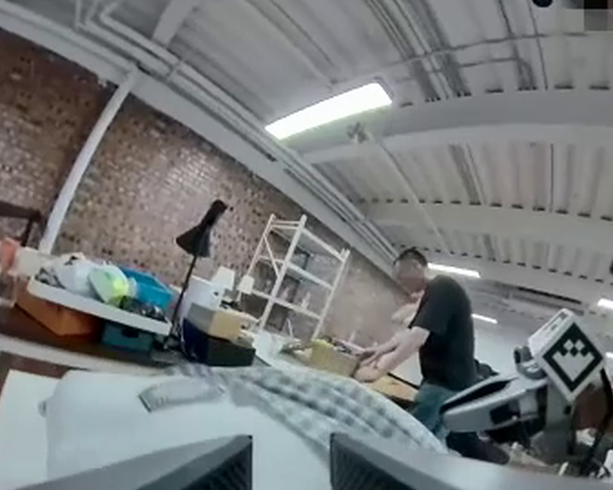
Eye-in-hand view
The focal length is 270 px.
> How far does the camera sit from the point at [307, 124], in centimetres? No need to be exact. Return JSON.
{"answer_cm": 219}
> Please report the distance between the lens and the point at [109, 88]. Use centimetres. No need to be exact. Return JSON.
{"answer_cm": 224}
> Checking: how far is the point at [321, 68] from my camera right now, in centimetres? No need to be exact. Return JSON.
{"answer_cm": 230}
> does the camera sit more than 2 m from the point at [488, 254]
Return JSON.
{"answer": true}
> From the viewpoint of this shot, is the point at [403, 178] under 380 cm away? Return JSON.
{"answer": true}
